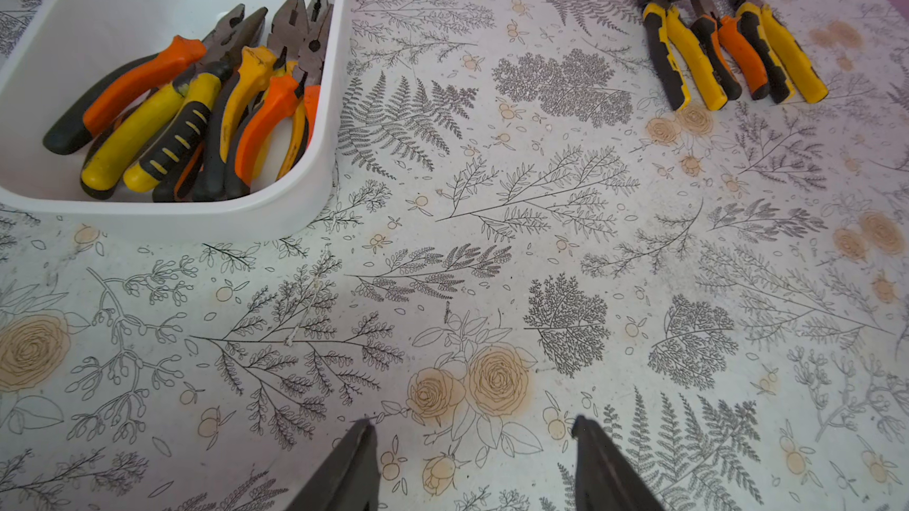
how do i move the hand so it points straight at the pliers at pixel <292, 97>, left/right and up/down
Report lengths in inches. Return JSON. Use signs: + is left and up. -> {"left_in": 4.9, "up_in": 2.2}
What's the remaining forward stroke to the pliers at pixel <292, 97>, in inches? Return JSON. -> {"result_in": 7.0}
